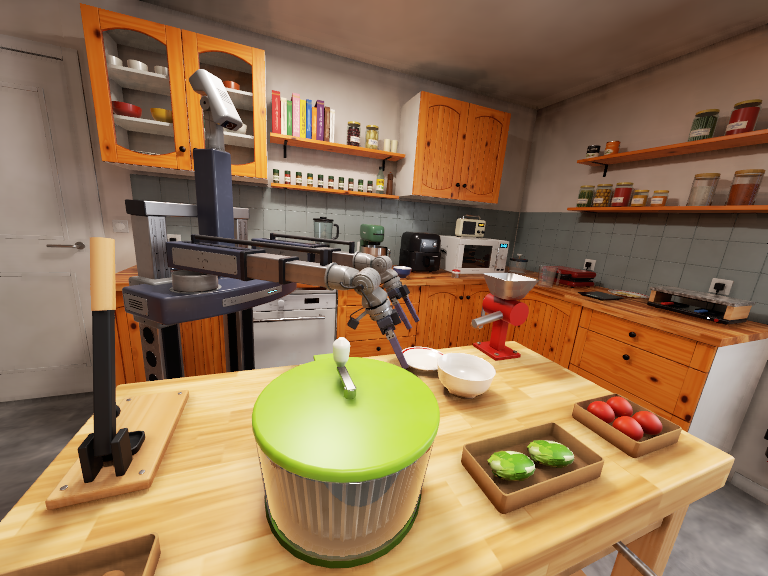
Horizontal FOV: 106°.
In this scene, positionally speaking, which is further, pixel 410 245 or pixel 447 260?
pixel 447 260

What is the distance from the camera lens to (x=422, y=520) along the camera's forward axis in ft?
1.303

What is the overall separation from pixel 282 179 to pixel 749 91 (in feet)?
9.072

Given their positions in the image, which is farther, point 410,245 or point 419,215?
point 419,215

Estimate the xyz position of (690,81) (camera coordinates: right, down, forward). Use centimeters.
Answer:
(186.0, -125.3, 177.2)

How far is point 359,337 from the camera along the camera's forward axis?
2.000 m

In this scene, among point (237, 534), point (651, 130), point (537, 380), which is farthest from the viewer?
point (651, 130)

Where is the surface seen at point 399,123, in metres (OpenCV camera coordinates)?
(0.124, -1.320, 2.343)

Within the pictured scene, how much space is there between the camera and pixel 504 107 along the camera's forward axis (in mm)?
2645

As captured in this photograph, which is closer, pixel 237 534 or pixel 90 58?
pixel 237 534

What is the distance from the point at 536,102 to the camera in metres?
2.616

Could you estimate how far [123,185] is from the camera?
1825mm

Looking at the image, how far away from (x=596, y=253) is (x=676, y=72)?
3.894ft

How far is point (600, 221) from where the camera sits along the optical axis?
2.261 meters

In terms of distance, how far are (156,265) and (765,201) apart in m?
2.844

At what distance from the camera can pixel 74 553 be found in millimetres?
307

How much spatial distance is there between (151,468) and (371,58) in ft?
8.334

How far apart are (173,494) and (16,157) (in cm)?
237.3

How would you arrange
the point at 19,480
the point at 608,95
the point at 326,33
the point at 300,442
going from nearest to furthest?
the point at 300,442
the point at 19,480
the point at 326,33
the point at 608,95

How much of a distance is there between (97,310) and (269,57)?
2.222 metres

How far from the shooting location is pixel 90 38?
4.571ft

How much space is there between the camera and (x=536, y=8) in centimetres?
150.7

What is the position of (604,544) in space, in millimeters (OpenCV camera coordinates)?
(329, 383, 435)
